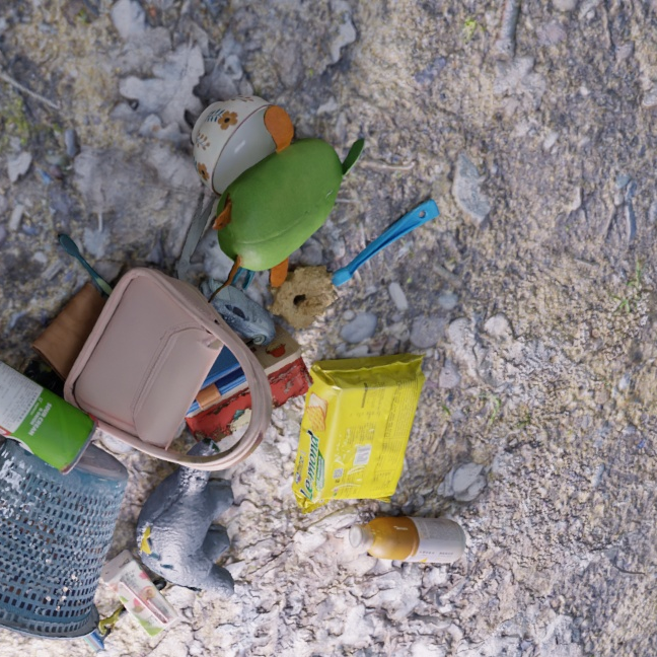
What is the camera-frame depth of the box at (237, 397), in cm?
117.6
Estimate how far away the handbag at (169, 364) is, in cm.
102.3
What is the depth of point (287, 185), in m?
0.988
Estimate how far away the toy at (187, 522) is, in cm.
124.0
